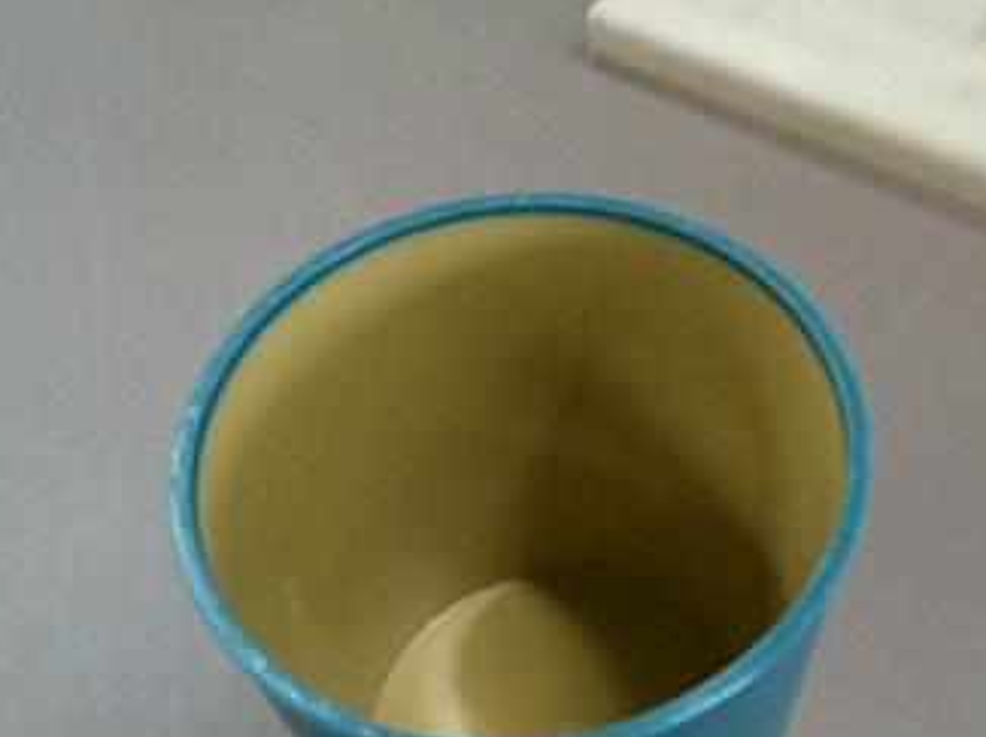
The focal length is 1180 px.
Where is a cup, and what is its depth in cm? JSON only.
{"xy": [517, 474], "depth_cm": 19.5}
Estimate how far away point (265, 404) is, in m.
0.15
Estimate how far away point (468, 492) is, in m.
0.20
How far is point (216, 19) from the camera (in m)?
0.41
